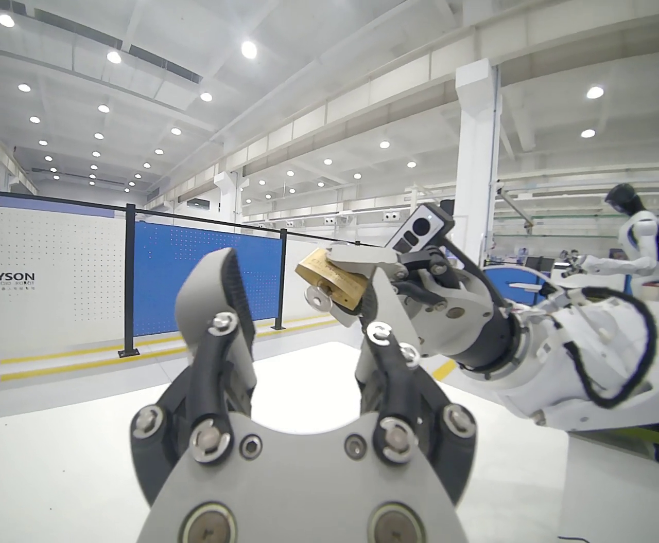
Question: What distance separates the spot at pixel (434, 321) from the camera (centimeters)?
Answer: 17.4 cm

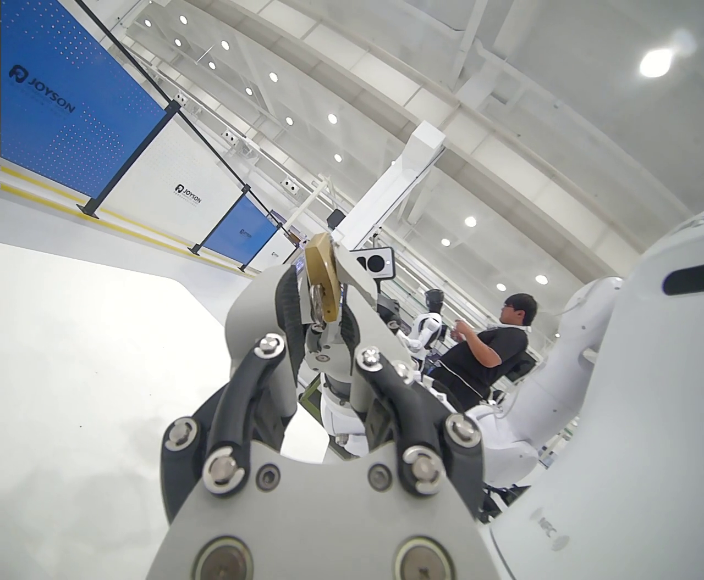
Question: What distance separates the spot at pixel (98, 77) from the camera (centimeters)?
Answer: 148.3 cm

